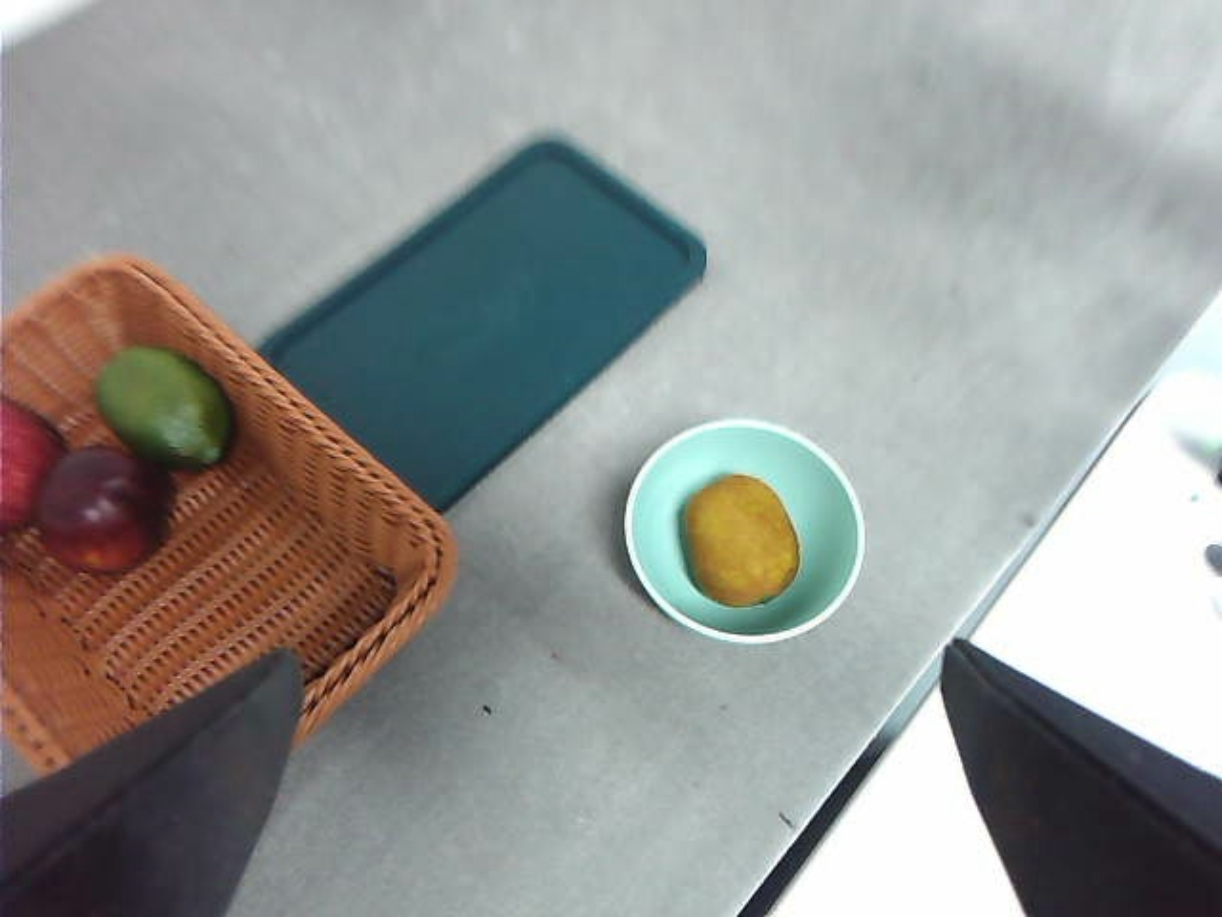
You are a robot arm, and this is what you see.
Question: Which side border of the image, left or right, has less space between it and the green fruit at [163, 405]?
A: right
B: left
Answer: B

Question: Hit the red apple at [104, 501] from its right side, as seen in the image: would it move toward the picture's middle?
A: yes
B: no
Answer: B

